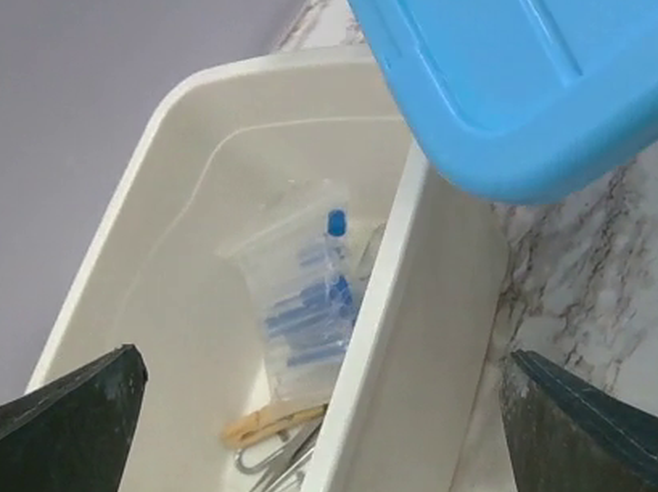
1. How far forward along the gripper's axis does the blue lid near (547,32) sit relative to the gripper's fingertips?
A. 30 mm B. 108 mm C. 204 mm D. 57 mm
B
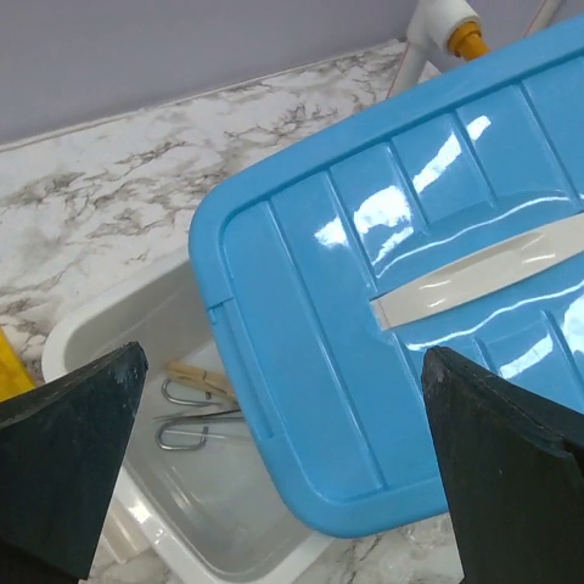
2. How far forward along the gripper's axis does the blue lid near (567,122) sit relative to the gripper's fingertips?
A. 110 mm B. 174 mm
B
